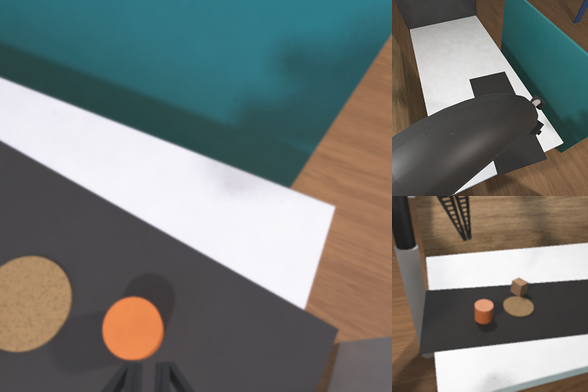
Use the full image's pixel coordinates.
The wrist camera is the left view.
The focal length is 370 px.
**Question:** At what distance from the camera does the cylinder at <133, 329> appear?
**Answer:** approx. 29.0 cm

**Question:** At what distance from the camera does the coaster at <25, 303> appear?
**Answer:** approx. 32.9 cm

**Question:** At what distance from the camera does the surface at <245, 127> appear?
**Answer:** approx. 82.5 cm

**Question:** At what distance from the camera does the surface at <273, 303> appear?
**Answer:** approx. 34.7 cm

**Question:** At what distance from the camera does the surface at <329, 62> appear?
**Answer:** approx. 60.0 cm

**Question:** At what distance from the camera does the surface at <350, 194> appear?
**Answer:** approx. 113.1 cm

